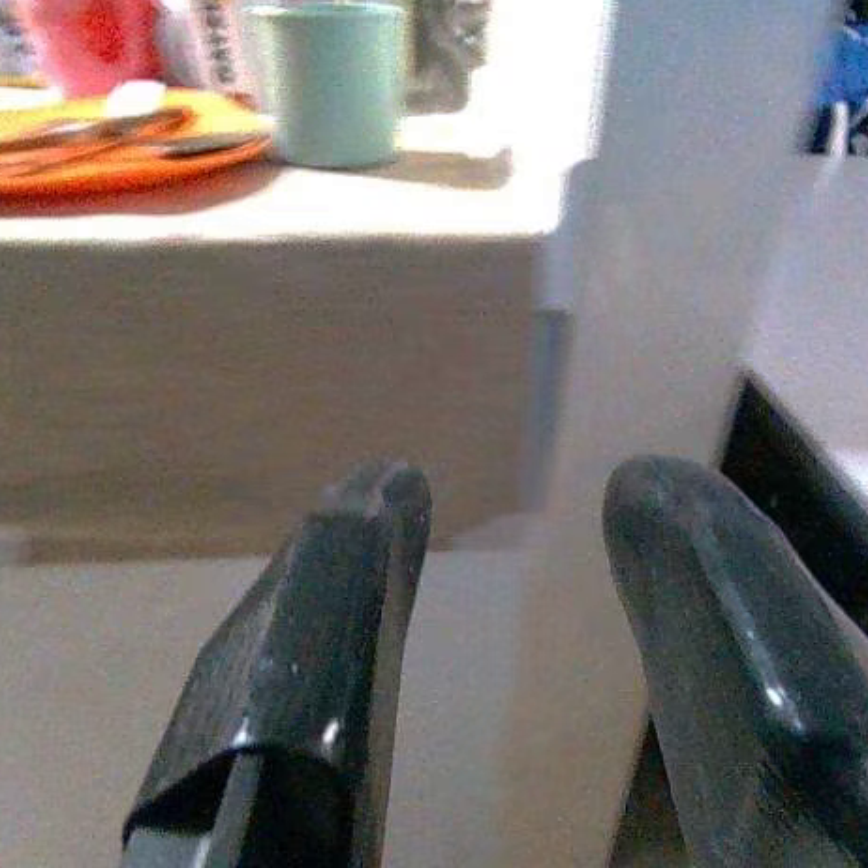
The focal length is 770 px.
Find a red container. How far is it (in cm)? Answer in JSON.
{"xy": [89, 31], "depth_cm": 57.6}
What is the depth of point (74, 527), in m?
0.40
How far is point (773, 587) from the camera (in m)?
0.07
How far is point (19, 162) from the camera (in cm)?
39.1
